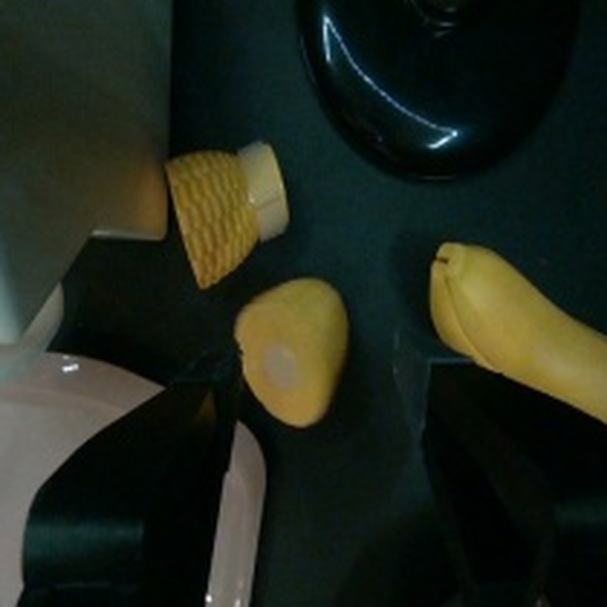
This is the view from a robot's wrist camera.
depth to the black round dish at [403, 79] = 193 mm
sensor-to-banana at [547, 339] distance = 173 mm
point [443, 302] / the black round dish at [403, 79] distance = 74 mm
point [319, 596] ↔ the banana at [547, 339] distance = 130 mm
